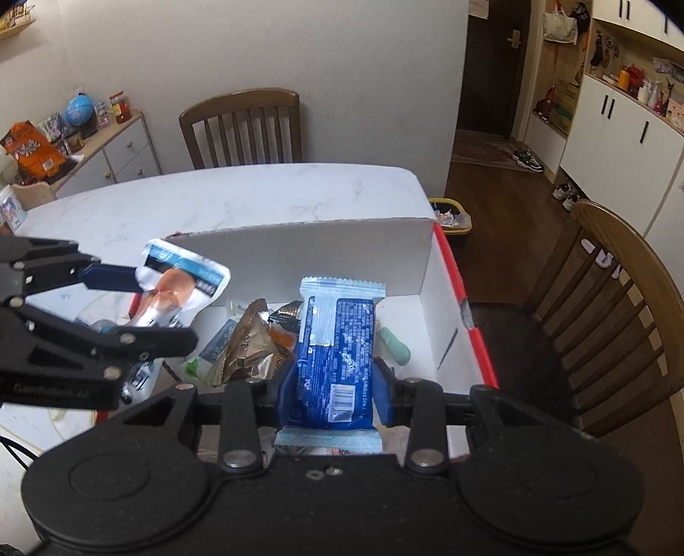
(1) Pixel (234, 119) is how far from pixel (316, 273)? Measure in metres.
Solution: 1.012
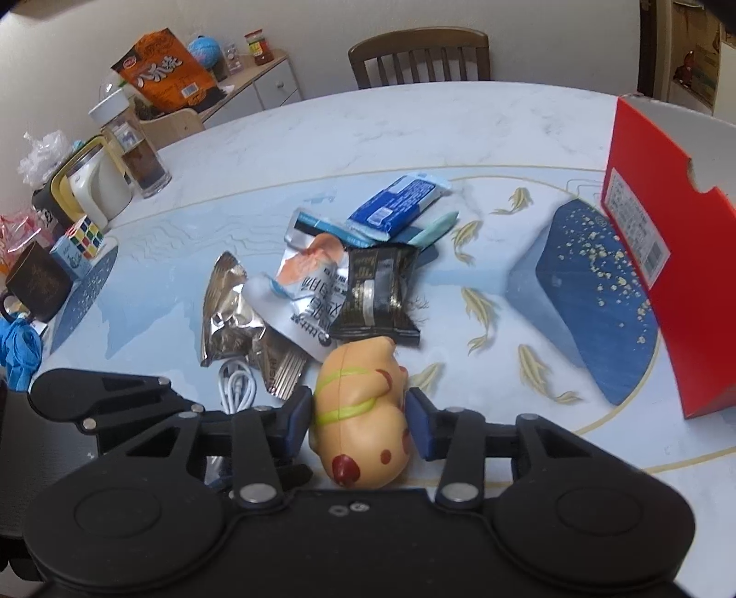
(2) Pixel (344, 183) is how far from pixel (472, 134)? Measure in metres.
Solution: 0.168
